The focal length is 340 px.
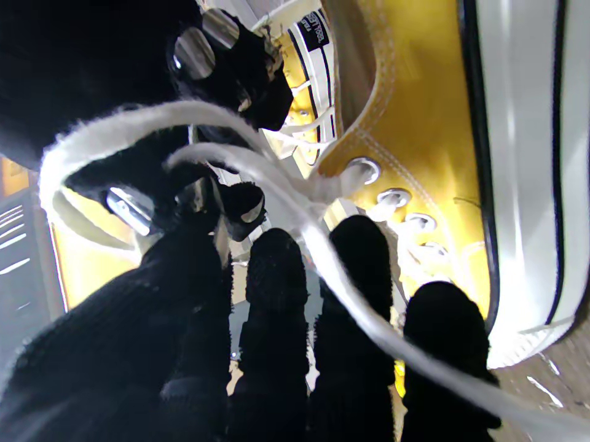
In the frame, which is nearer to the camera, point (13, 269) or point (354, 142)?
point (354, 142)

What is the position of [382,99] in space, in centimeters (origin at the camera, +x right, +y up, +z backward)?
(2.4, 3.4, -9.8)

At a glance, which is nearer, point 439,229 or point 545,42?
point 545,42

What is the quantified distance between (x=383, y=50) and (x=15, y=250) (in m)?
0.77

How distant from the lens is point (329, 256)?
109 mm

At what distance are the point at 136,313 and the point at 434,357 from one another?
3.00 inches

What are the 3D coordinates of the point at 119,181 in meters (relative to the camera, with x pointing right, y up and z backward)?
(-0.059, 0.013, -0.110)

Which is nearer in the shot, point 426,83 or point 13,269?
point 426,83

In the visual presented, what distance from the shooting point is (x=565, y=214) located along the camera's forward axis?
0.10m

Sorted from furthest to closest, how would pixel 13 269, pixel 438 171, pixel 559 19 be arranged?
pixel 13 269 > pixel 438 171 > pixel 559 19

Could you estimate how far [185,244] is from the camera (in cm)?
9.1

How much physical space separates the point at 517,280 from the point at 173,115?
12.8 cm

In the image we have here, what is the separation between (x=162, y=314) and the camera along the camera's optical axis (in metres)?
0.07

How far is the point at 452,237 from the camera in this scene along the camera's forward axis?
121 mm

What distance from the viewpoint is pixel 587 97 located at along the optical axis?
0.09 metres

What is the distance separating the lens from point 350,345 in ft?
0.32

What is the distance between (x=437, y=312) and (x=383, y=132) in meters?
0.06

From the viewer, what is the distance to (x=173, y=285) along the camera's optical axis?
0.08m

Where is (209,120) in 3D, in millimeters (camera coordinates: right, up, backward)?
(-30, 34, -116)

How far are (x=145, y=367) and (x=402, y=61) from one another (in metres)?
0.10

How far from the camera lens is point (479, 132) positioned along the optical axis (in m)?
0.09

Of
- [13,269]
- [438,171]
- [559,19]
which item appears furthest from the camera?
[13,269]

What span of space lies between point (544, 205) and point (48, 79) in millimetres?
154
